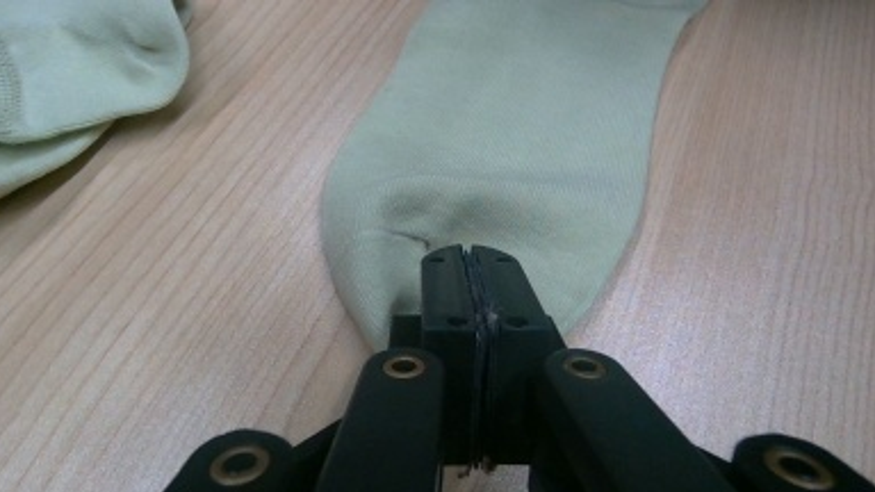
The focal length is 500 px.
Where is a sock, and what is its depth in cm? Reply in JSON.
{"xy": [495, 153], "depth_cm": 12.4}
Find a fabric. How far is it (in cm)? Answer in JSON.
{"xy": [55, 64], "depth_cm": 14.2}
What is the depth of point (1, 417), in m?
0.103
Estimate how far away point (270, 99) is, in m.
0.148
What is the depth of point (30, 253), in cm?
12.2
